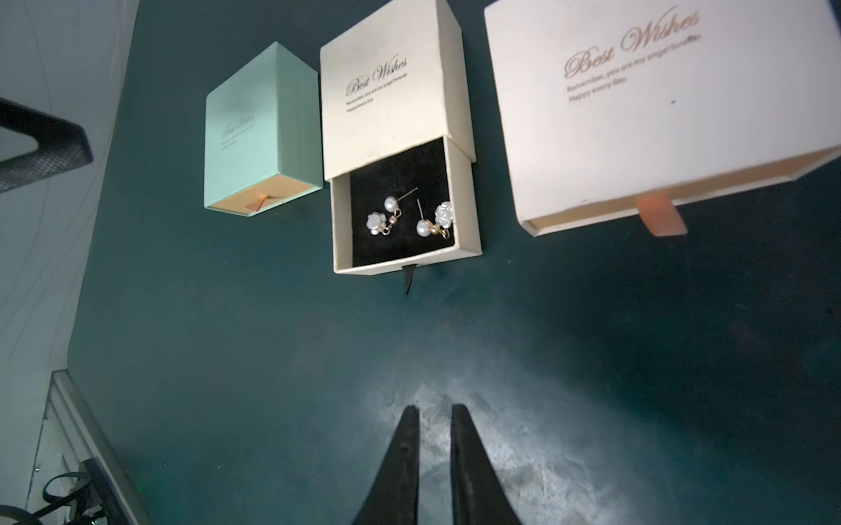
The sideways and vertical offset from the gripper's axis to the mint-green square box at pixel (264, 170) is 113 mm left and 49 mm up.
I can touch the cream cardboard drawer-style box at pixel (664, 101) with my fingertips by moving 77 mm right, 88 mm up and 51 mm forward.
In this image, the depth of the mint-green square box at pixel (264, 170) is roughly 200 mm.
